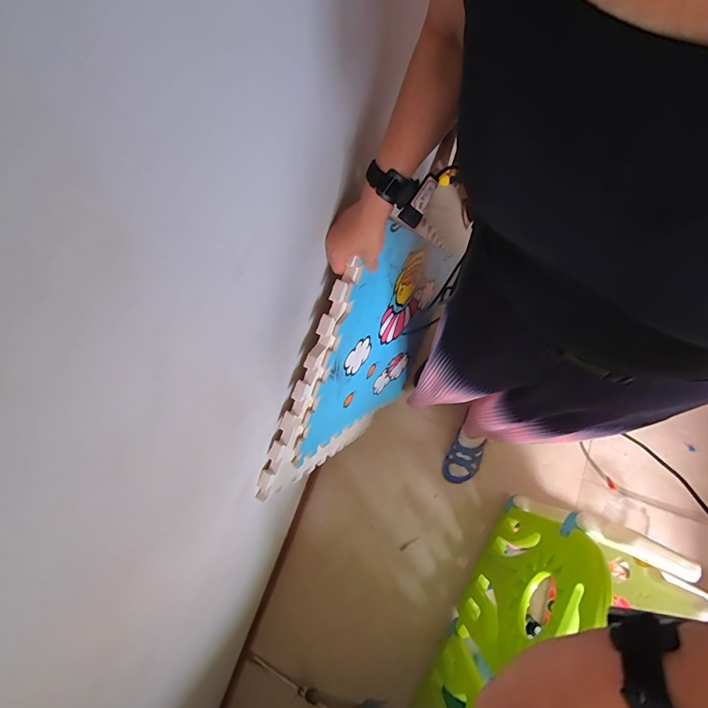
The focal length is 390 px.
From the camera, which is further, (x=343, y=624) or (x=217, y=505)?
(x=343, y=624)

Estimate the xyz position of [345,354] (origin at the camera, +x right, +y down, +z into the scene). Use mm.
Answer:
(-15, 0, 708)

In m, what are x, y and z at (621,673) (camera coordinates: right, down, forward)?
(0.161, 0.192, 0.232)

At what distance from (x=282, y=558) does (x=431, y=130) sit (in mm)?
1187

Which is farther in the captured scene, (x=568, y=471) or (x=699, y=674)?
(x=568, y=471)

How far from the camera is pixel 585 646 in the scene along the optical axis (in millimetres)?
261

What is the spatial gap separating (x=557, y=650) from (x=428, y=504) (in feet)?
3.311

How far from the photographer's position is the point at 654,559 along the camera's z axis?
2.226 feet

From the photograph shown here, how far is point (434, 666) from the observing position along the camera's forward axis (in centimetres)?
106.5

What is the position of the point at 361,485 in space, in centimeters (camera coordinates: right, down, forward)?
(2.6, 44.0, 129.5)

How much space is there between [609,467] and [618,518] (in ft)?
0.493

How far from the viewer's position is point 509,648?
2.572ft

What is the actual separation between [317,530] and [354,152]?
1086 mm

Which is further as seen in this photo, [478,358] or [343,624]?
[343,624]

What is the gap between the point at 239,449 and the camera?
1.778ft

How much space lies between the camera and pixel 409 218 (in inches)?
21.29

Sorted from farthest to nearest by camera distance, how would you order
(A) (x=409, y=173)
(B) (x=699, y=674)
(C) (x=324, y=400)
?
(C) (x=324, y=400)
(A) (x=409, y=173)
(B) (x=699, y=674)

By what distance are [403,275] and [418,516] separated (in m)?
0.818

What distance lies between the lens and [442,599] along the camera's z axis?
1.155 m

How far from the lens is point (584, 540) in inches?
30.01

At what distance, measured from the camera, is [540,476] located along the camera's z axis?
1255 mm

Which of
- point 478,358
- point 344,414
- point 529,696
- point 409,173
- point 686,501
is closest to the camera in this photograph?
point 529,696

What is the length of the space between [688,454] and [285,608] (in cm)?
132.9
